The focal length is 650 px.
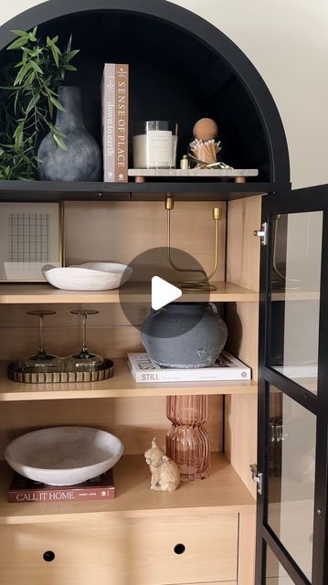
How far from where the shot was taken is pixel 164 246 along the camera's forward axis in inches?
67.4

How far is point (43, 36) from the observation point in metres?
1.39

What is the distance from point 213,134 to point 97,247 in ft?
1.42

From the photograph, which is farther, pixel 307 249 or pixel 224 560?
pixel 224 560

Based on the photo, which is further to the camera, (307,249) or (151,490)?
(151,490)

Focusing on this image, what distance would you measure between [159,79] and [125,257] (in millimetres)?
454

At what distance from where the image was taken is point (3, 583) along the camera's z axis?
1476mm

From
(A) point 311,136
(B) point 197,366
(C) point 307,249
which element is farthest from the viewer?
(A) point 311,136

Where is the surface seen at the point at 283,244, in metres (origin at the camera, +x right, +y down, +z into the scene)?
(0.24, -0.10, 1.30)

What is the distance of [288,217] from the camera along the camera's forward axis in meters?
1.28

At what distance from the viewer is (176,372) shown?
1.49 meters

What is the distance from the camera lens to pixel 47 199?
63.8 inches

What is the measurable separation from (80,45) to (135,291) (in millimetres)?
585

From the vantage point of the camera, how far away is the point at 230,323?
5.59 feet

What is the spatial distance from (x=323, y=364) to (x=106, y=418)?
2.61ft

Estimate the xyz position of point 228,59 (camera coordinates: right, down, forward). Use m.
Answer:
(0.13, -0.46, 1.30)

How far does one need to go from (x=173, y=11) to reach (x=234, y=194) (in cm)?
39

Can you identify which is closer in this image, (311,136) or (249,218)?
(249,218)

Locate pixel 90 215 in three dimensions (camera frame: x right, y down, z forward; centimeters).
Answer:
(-19, -20, 168)

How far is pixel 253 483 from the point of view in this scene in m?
1.51

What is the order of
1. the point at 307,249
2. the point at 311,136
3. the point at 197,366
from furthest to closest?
the point at 311,136, the point at 197,366, the point at 307,249

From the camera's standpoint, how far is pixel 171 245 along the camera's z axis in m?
1.71

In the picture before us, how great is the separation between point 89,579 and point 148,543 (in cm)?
16
